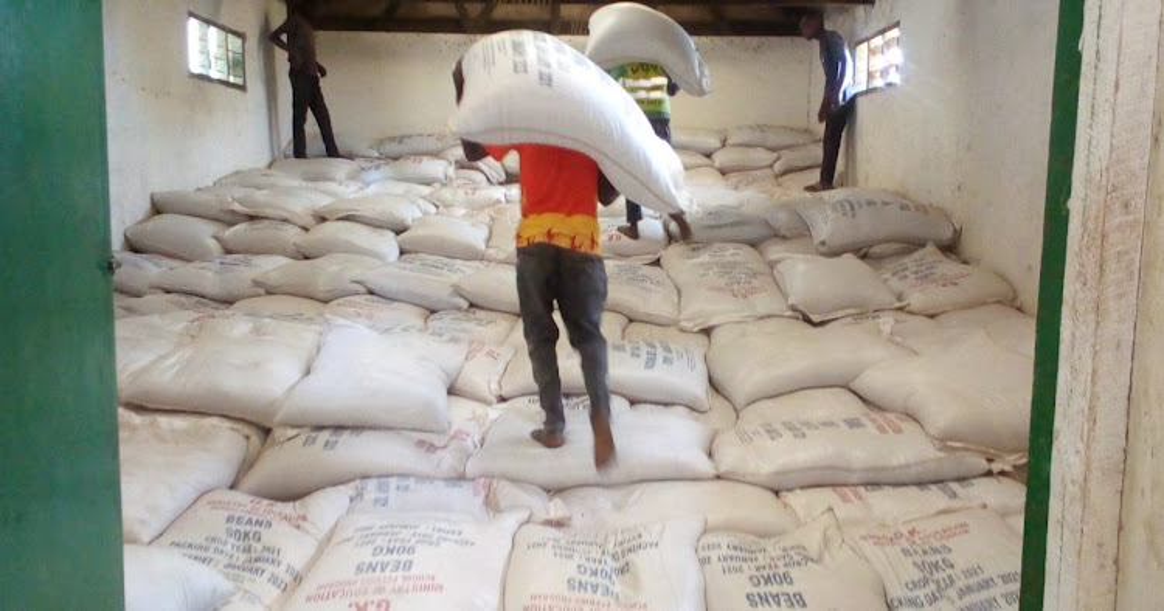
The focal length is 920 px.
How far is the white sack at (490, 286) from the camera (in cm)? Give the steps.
Endpoints: (454, 287), (516, 287)
Real size ≈ 22.6 cm
Apparent size = 516 - 454 = 62 px
Depth = focal length · real size / apparent size = 920 · 22.6 / 62 = 335.4 cm
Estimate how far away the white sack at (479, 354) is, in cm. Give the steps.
Endpoints: (473, 308), (473, 400)
Real size ≈ 29.6 cm
Apparent size = 400 - 308 = 92 px
Depth = focal length · real size / apparent size = 920 · 29.6 / 92 = 296.0 cm
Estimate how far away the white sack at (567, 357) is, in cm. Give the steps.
Endpoints: (506, 339), (622, 331)
Real size ≈ 34.0 cm
Apparent size = √((622 - 506)² + (339 - 331)²) = 116 px
Depth = focal length · real size / apparent size = 920 · 34.0 / 116 = 269.7 cm
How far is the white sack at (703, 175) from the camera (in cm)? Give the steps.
Endpoints: (685, 176), (723, 177)
Real size ≈ 25.0 cm
Apparent size = √((723 - 685)² + (177 - 176)²) = 38 px
Depth = focal length · real size / apparent size = 920 · 25.0 / 38 = 605.3 cm
